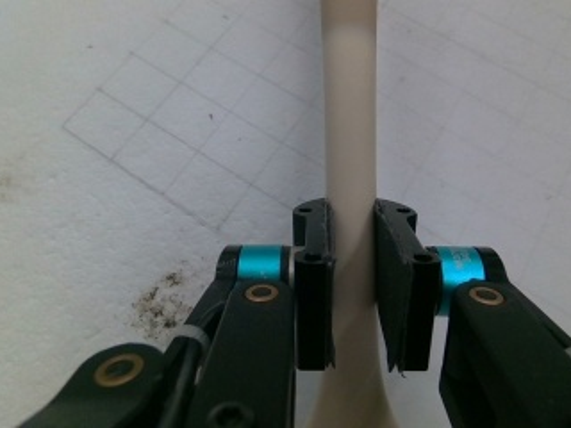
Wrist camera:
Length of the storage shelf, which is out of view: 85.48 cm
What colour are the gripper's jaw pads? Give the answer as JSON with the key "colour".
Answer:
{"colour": "black"}
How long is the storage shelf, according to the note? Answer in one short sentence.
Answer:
The storage shelf is 85.48 cm long.
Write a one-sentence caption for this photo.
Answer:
A robotic gripper holds a long, pale object above a white surface marked with a faint grid.
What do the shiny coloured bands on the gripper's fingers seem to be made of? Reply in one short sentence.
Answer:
They seem to be made of metal.
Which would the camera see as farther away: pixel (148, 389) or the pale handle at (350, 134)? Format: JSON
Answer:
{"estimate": "pale handle at (350, 134)"}
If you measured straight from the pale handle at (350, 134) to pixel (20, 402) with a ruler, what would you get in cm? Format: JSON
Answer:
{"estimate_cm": 12.2}
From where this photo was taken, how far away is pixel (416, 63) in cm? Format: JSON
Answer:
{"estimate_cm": 15.1}
